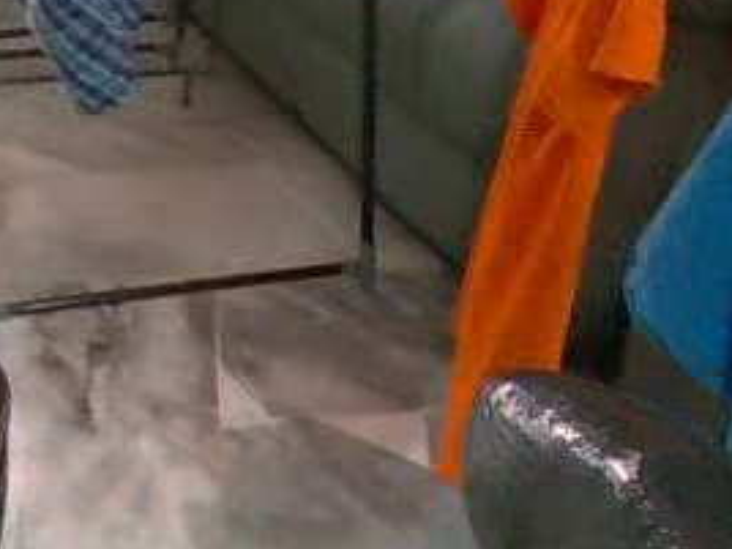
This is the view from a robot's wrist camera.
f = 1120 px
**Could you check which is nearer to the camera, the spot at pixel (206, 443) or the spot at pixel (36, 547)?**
spot at pixel (36, 547)

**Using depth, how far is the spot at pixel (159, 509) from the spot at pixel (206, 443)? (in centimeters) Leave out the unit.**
11.4

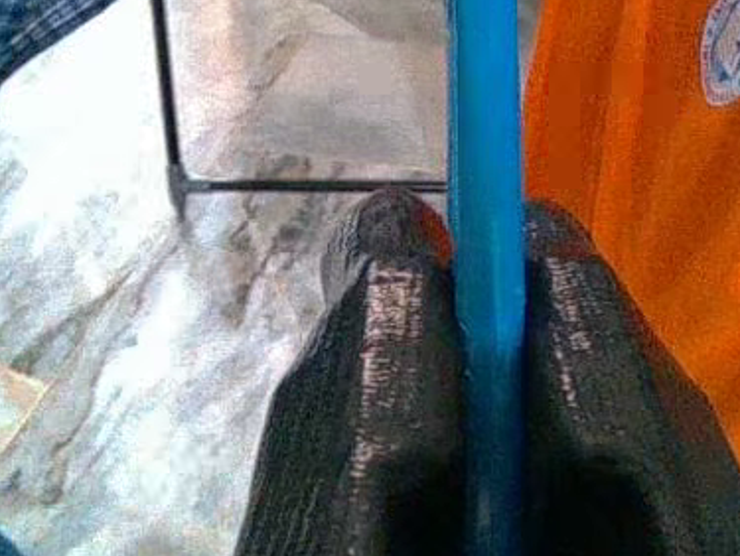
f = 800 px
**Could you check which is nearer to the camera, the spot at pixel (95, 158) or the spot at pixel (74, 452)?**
spot at pixel (74, 452)

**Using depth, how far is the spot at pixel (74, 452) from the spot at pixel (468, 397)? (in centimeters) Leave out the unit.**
86.5

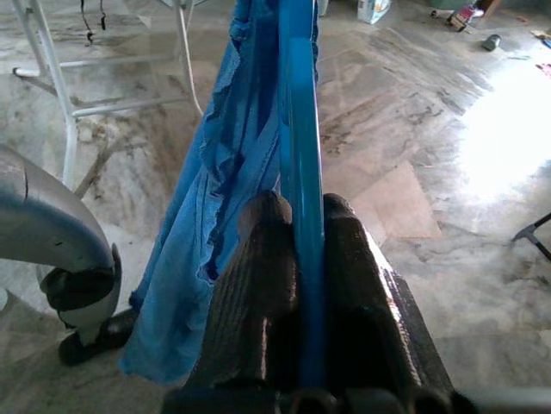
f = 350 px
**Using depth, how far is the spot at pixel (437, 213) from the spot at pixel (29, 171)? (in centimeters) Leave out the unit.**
110.7

